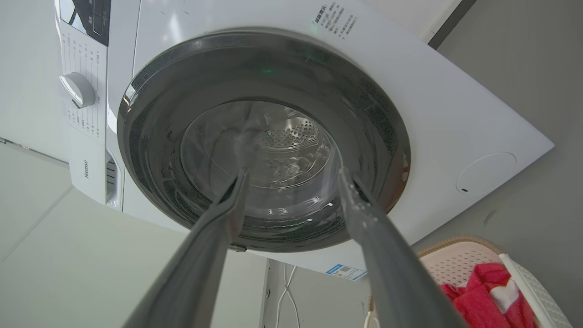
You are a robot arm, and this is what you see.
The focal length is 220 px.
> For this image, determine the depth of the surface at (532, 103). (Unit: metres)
It's about 0.461 metres away.
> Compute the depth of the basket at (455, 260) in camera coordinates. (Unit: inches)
Around 17.0 inches.
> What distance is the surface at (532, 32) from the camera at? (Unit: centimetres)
It's roughly 49.8 centimetres from the lens.
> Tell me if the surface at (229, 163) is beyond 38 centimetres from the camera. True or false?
True.
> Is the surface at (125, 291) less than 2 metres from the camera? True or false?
True.
